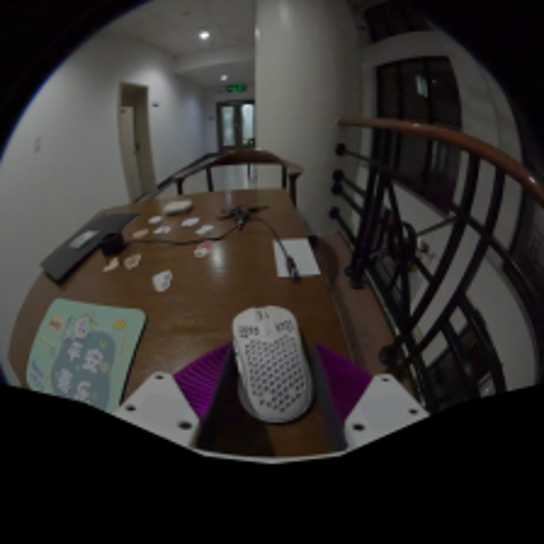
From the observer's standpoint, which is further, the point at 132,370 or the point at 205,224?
the point at 205,224

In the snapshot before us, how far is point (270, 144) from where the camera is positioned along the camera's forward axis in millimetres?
1527

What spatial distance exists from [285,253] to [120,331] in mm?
310

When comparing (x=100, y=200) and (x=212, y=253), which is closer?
(x=212, y=253)

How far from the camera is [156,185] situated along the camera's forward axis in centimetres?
337.3

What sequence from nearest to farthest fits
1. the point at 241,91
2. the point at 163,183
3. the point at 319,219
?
1. the point at 319,219
2. the point at 163,183
3. the point at 241,91

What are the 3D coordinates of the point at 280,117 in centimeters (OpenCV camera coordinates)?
(6.2, -118.3, 132.2)

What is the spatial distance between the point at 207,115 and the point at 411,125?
21.723ft

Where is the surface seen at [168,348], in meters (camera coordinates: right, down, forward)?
(-0.131, 0.097, 0.233)

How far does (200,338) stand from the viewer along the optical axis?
0.248m

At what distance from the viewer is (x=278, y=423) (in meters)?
0.167

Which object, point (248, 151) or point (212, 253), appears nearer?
point (212, 253)

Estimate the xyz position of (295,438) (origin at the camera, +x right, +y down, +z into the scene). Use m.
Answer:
(0.022, 0.159, 0.154)

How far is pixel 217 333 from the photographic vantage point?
255mm

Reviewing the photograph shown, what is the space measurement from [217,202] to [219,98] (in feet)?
21.514

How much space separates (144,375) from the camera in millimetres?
198

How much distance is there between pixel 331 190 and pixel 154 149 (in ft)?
11.493

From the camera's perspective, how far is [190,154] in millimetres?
4728

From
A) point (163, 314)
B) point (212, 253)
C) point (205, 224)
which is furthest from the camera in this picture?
point (205, 224)

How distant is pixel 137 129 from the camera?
2.563 m

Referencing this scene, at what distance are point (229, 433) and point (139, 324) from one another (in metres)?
0.194

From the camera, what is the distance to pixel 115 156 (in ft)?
6.796

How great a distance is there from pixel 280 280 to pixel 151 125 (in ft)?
13.888
